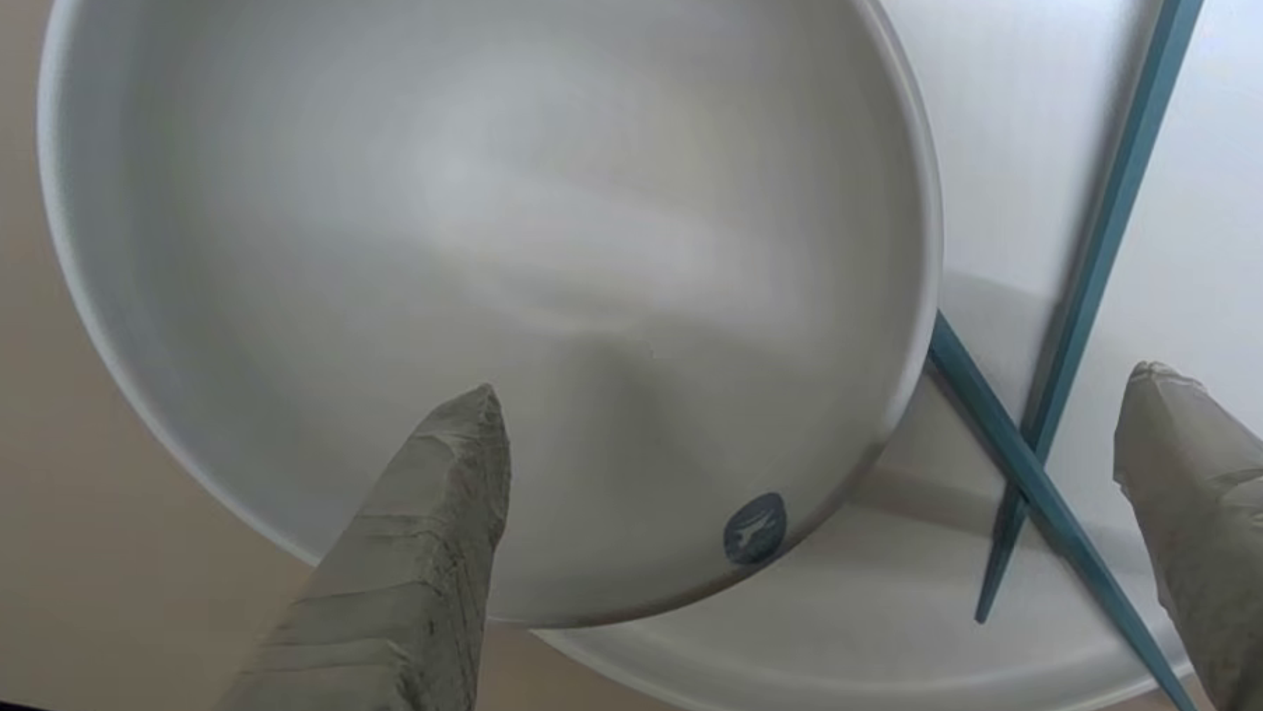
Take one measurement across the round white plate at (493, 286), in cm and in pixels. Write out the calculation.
Real span ≈ 11.3 cm
Edges: (70, 286), (936, 286)
Span in pixels = 936 - 70 = 866 px
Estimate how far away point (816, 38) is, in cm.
11.4
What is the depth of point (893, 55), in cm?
10.3
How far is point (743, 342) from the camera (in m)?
0.156
